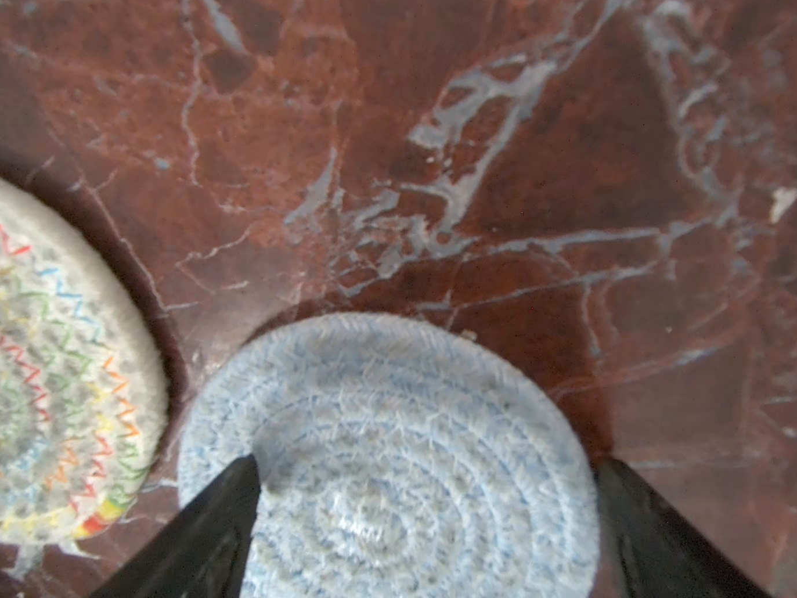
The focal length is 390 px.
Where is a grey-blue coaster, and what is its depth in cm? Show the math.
Location: (390, 445)
Edge pixels: (179, 455), (585, 455)
Apparent span = 585 - 179 = 406 px
Actual span ~ 10.1 cm
Distance from the camera = focal length * actual span / apparent span = 390 * 10.1 / 406 = 9.7 cm
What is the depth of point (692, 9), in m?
0.07
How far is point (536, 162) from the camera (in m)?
0.08
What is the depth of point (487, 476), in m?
0.09
